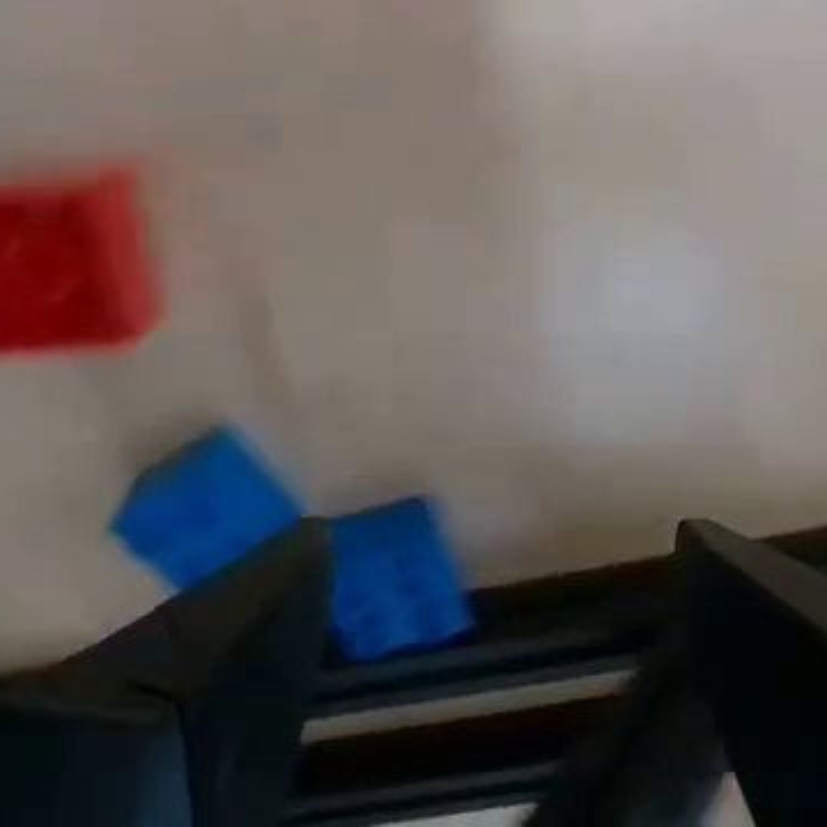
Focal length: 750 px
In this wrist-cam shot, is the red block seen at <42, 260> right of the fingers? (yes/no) No.
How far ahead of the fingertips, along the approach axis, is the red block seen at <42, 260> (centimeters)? 4
